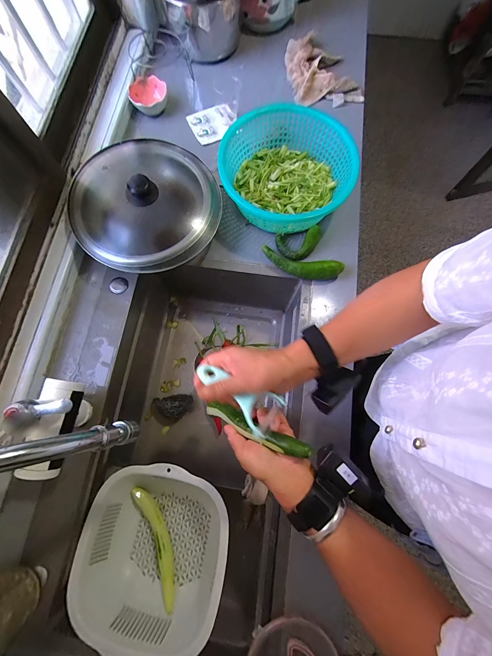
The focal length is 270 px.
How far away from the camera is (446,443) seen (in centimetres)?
21.1

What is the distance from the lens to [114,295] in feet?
1.90

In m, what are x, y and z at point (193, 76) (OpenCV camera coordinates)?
(-0.142, -0.685, 0.760)

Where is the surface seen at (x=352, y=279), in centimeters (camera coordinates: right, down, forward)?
(23.3, -10.5, 59.2)

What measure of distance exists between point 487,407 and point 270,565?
0.45 m

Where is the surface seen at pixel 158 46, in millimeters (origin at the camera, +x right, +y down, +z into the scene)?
(-227, -725, 722)

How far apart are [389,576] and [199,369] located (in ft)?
1.02

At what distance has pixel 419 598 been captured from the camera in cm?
25.6

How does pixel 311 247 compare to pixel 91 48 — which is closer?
pixel 311 247

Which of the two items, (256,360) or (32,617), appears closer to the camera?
(256,360)

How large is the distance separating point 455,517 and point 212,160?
0.80 m

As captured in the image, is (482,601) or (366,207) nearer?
(482,601)

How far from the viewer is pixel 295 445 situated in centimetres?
33.5

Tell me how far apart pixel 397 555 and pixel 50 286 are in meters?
0.70

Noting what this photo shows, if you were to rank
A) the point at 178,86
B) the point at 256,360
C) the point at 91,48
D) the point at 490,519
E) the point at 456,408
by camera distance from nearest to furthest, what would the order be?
the point at 490,519, the point at 456,408, the point at 256,360, the point at 91,48, the point at 178,86

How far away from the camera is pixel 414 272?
34.1 cm

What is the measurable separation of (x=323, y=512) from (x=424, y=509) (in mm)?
115

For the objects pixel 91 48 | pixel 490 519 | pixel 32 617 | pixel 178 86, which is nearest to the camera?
pixel 490 519

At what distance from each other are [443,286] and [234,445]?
322 mm

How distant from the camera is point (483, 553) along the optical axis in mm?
172

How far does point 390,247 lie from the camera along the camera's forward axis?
1543 mm

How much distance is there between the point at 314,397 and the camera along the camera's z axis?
365 mm

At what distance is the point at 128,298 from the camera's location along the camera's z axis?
57.5cm
